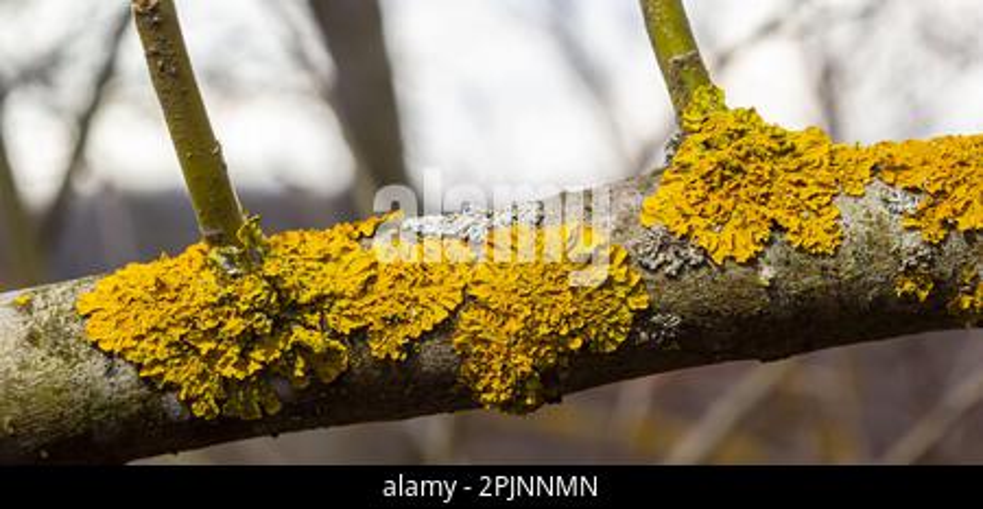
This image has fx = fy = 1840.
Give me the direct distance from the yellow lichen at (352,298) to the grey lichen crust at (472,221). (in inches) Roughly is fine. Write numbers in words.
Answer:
one inch
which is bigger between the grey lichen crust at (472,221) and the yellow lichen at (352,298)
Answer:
the yellow lichen
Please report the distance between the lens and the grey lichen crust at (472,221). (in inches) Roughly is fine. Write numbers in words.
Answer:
thirteen inches
